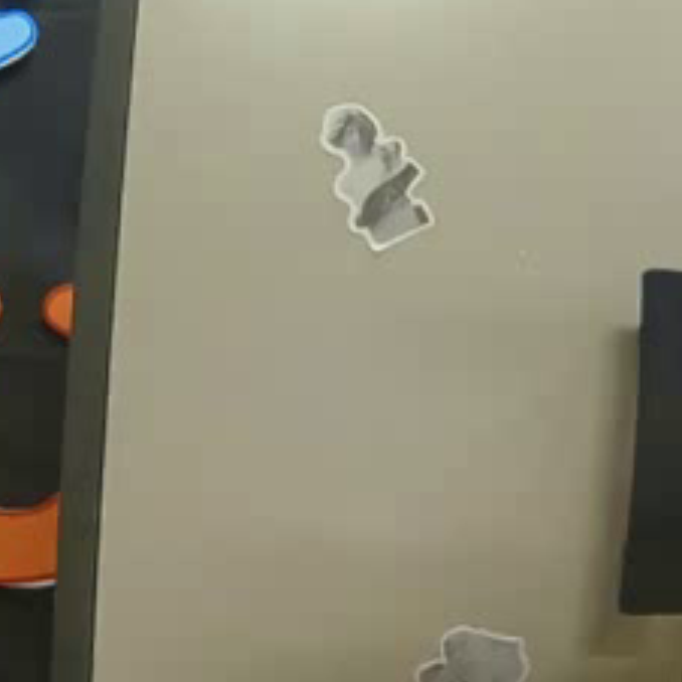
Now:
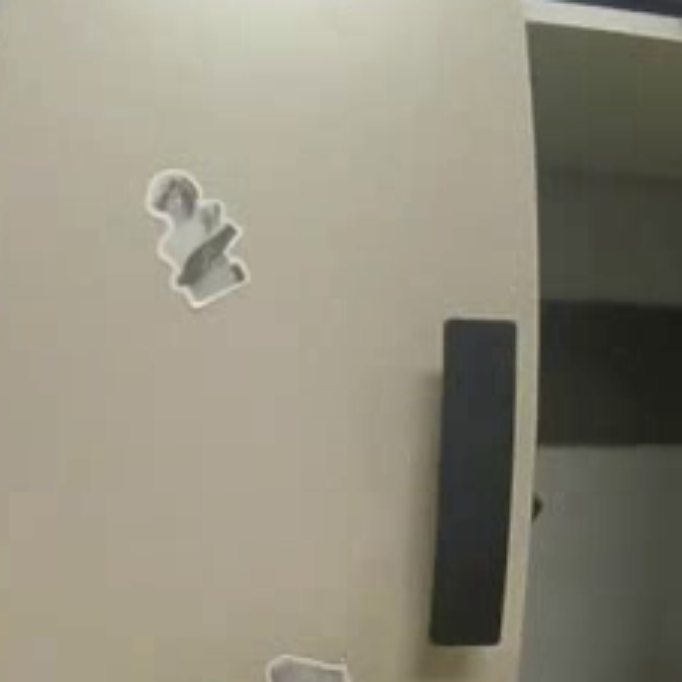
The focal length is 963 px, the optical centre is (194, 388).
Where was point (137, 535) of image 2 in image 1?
[309, 496]
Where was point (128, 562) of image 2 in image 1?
[298, 525]
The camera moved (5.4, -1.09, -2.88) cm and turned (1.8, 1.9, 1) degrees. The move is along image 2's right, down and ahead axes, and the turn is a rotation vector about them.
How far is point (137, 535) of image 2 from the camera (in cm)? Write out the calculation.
Same point in image 1: (309, 496)
Lens distortion: too large to triangulate
Depth ≈ 37.7 cm
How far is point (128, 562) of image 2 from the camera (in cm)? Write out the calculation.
Same point in image 1: (298, 525)
Lens distortion: too large to triangulate
Depth ≈ 37.7 cm
